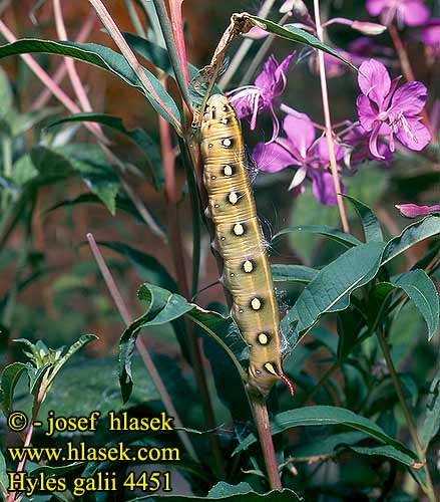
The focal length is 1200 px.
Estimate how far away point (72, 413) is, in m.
0.385
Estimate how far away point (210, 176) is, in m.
0.300
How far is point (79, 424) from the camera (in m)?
0.373
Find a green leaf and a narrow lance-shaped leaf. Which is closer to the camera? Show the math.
Green leaf: pixel (327, 420), depth ≈ 32.6 cm
Narrow lance-shaped leaf: pixel (163, 315), depth ≈ 27.6 cm
Comparison: 27.6 < 32.6
Answer: narrow lance-shaped leaf
